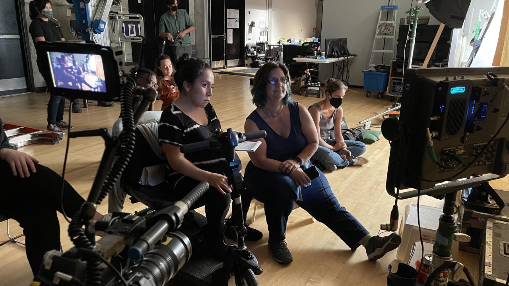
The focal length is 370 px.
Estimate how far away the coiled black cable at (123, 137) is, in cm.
77.2
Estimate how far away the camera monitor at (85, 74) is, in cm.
81.2
